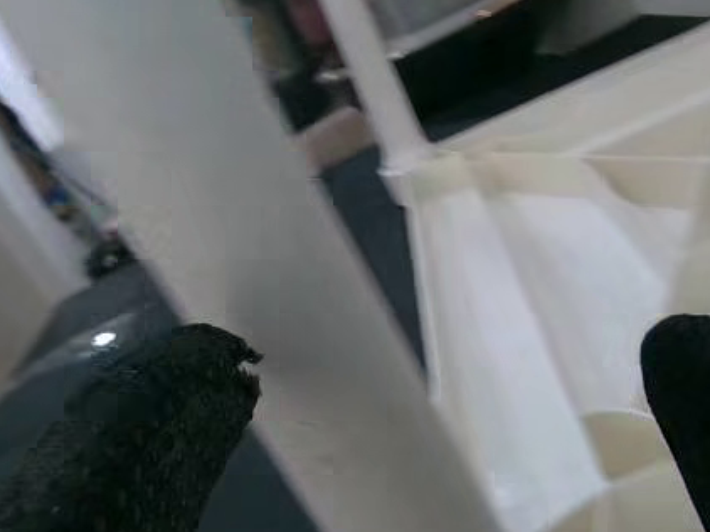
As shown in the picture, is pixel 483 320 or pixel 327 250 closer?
pixel 327 250

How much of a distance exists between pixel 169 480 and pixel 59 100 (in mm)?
58

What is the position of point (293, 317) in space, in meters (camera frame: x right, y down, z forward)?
(-0.009, 0.008, 0.105)

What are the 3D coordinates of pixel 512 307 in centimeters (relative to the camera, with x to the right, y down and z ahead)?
(7.9, 2.1, 33.7)

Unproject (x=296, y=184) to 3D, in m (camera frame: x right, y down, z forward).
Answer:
(-0.009, -0.012, 0.105)

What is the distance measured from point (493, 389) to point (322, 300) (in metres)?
0.186

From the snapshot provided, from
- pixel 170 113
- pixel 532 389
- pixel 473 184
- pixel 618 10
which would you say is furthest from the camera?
pixel 618 10

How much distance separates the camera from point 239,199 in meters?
0.100

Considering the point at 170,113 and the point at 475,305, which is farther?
the point at 475,305

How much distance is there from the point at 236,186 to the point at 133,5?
28mm

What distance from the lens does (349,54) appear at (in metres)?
0.558

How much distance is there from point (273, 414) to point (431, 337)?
8.66 inches

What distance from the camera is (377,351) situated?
0.375 feet

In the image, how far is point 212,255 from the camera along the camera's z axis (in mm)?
102

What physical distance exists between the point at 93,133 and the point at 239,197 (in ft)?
0.076

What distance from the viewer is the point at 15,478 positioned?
0.209 ft

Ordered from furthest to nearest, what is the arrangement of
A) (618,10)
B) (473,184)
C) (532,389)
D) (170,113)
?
1. (618,10)
2. (473,184)
3. (532,389)
4. (170,113)

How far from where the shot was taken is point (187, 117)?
0.099 metres

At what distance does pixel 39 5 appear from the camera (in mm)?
95

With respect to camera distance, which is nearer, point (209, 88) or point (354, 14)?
point (209, 88)

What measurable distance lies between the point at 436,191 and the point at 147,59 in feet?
1.426

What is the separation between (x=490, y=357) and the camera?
0.299 m

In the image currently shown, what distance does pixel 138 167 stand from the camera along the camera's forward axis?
101 millimetres
